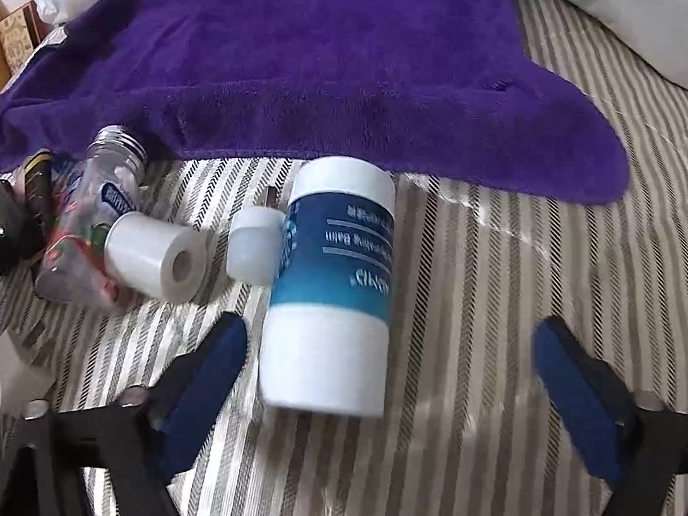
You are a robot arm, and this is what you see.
required jaw opening for the white jar (mm): 33
real distance the tape roll near [159, 256] to the white jar near [329, 300] (mm): 64
